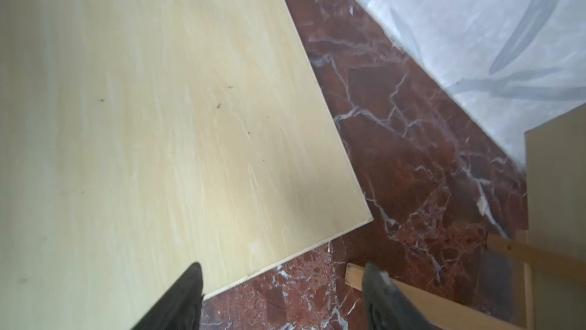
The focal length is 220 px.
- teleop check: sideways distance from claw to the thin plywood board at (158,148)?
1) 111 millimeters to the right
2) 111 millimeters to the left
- 2) 111 millimeters to the left
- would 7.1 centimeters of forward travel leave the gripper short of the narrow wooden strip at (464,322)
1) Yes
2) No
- 2) No
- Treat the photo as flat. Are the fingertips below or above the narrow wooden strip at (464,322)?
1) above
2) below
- 1) above
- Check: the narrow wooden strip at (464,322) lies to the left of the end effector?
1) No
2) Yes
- 1) No
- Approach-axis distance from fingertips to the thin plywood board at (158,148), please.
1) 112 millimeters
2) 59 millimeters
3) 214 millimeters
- 1) 112 millimeters
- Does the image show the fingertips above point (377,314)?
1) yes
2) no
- 1) yes
